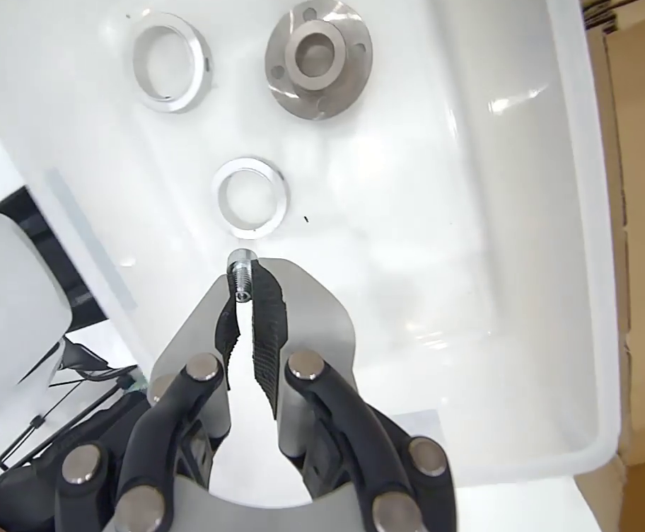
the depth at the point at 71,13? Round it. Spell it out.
Seven inches.
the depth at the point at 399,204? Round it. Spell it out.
Eight inches.
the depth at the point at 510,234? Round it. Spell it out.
Eight inches.
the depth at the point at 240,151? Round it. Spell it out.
Eight inches.
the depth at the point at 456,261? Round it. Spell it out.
Nine inches.
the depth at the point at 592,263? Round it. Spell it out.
Five inches.
